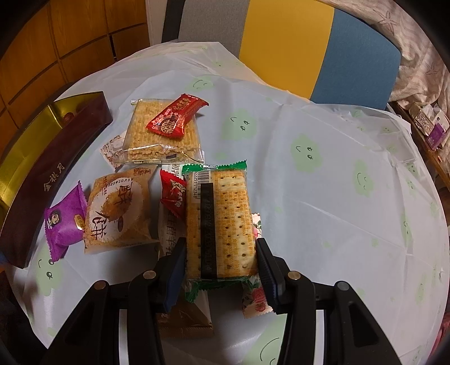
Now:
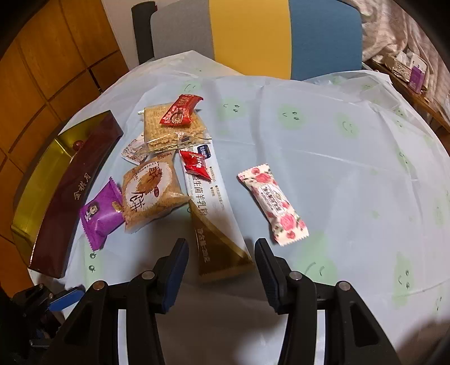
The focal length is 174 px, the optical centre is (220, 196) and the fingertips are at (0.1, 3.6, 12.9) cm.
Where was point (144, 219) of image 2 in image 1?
[106, 248]
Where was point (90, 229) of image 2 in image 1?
[51, 238]
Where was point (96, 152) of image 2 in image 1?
[80, 137]
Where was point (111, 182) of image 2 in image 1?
[79, 188]
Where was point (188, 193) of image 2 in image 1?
[158, 233]
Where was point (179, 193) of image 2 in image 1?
[146, 233]
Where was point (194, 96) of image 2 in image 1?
[198, 99]
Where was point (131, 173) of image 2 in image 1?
[102, 183]
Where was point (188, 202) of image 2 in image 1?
[156, 244]
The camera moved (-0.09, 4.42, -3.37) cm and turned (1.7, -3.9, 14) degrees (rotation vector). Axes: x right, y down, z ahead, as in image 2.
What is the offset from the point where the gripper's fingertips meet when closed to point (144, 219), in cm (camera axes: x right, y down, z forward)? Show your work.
In image 1: (106, 248)
Lens distortion: too large to triangulate
Estimated depth ~ 14.8 cm
Right of the camera ~ -7.0 cm
Down from the camera ~ 2.1 cm
From the fingertips = (right, down, depth) - fingertips = (-7.0, 2.1, 14.8) - (0.1, 3.6, 12.9) = (-7.1, -1.5, 1.9) cm
Between the fingers? no
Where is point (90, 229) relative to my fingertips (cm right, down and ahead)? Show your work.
In image 1: (51, 238)
Lens distortion: too large to triangulate
Estimated depth ~ 14.2 cm
Right of the camera ~ -13.6 cm
Down from the camera ~ 3.5 cm
From the fingertips = (right, down, depth) - fingertips = (-13.6, 3.5, 14.2) - (0.1, 3.6, 12.9) = (-13.7, -0.1, 1.3) cm
Between the fingers? no
